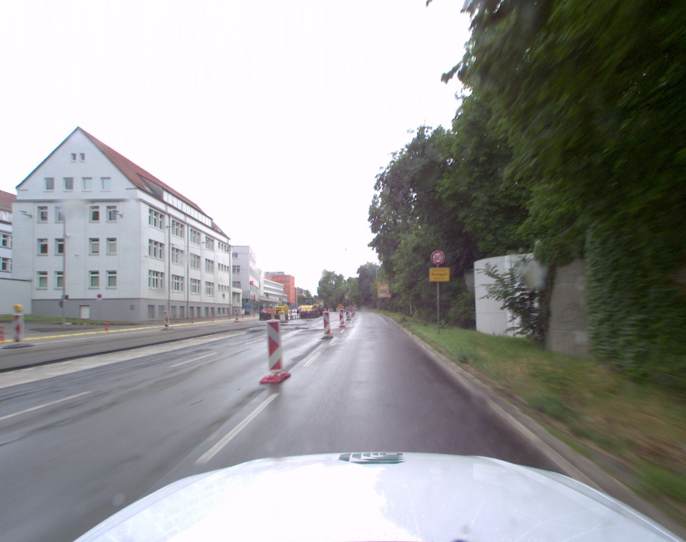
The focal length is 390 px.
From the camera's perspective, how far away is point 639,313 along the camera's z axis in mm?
7396

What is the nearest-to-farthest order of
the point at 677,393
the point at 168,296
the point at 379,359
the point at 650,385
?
the point at 677,393 < the point at 650,385 < the point at 379,359 < the point at 168,296

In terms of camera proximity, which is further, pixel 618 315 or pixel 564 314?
pixel 564 314

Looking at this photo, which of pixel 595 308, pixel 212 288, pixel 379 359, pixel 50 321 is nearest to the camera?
pixel 595 308

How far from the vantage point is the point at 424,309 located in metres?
30.9

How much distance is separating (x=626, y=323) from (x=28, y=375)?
13.5 metres

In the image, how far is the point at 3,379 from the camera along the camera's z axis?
9196 millimetres

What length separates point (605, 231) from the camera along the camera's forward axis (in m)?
8.55

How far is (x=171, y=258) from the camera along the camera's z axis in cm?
5523

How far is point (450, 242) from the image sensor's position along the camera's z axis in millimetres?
25380

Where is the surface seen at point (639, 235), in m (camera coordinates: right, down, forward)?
(6.09, -0.70, 7.78)

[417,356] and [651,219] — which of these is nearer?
[651,219]

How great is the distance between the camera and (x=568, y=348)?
11949mm

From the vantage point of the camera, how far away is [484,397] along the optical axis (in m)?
5.82

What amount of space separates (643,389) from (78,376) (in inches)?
446

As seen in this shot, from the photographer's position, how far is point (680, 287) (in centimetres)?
695

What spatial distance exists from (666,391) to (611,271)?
3.50 metres

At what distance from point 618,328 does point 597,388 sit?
2694mm

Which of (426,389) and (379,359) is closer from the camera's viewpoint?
(426,389)

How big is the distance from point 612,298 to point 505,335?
8942 millimetres

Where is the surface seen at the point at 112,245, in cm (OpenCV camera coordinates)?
(-2655, -276, 4773)

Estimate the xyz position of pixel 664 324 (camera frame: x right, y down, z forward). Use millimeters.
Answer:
(6073, 1001, 6980)

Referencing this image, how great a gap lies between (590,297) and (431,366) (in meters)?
4.17
